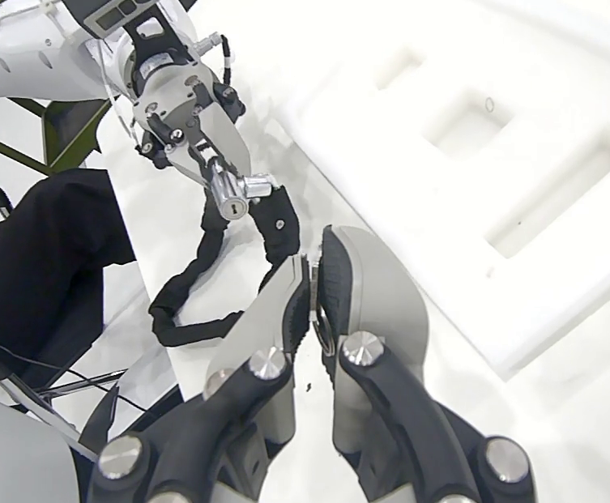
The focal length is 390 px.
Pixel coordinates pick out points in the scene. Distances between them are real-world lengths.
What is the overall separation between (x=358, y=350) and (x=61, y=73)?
0.469 meters

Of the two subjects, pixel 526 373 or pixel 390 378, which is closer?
pixel 390 378

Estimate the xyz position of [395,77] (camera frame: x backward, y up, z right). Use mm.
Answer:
(-338, 154, 78)

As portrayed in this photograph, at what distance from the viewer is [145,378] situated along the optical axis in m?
0.776

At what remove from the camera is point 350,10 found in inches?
17.07

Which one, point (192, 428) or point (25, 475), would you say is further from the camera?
point (25, 475)

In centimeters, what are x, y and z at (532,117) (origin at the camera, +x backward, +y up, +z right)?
(-25.4, 9.2, 15.5)

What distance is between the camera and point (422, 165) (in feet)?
0.944

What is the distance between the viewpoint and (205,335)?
37.6 cm

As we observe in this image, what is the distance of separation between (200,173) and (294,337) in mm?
207

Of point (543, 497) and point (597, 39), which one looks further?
point (597, 39)

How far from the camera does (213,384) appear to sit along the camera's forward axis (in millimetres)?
83

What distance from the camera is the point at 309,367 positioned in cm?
32.7

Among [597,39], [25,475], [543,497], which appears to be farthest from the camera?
[25,475]

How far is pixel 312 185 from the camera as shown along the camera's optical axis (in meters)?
0.388

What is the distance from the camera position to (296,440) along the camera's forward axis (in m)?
0.313

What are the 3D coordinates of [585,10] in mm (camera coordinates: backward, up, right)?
(-283, 192, 222)

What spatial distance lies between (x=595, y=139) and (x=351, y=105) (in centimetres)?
19.2

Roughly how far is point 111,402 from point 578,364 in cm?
86.8

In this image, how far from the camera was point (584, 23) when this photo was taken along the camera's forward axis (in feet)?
0.822

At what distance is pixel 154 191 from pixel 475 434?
54.4 cm

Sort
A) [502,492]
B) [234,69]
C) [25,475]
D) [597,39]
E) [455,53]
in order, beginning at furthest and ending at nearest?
[234,69] > [25,475] > [455,53] > [597,39] > [502,492]

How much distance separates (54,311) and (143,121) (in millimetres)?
620
